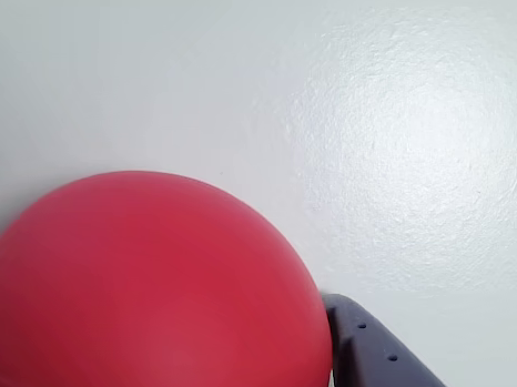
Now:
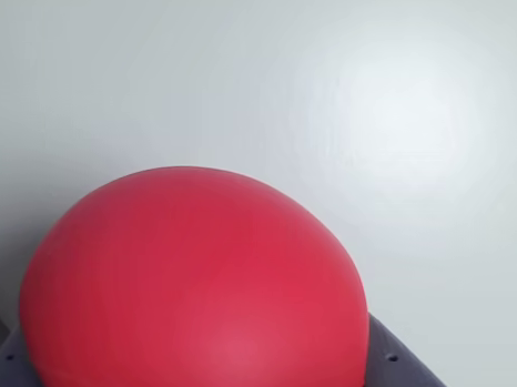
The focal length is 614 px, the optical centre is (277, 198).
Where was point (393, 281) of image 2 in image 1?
[468, 351]
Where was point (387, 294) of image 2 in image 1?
[459, 372]
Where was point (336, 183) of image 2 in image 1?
[381, 193]
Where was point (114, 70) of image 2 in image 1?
[30, 17]
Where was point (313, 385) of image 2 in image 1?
moved
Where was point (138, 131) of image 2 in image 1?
[58, 109]
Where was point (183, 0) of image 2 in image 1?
out of view
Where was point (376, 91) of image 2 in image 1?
[441, 45]
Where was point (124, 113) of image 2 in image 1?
[39, 81]
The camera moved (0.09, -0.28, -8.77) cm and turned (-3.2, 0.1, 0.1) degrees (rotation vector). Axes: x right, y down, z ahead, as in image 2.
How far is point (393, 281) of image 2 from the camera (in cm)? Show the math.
Match in image 1: (468, 351)
Lens distortion: too large to triangulate
Depth: about 21.8 cm
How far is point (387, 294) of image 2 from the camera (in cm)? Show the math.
Match in image 1: (459, 372)
Lens distortion: too large to triangulate
Depth: about 21.8 cm
